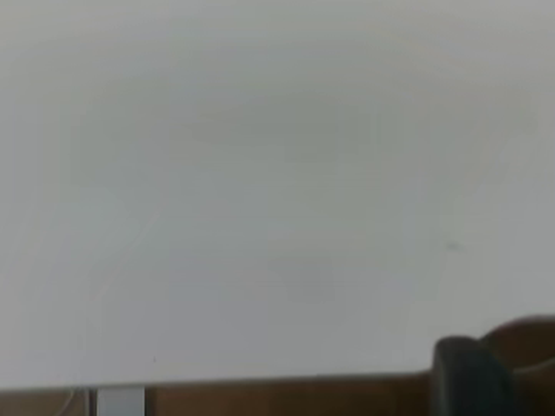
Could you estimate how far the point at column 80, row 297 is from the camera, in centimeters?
46.3
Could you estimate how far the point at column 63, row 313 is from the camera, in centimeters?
46.1
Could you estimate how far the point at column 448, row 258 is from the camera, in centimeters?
46.3
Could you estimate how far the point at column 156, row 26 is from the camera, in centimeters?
49.8
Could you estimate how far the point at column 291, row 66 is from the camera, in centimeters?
49.1
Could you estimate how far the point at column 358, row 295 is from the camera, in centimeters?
46.0
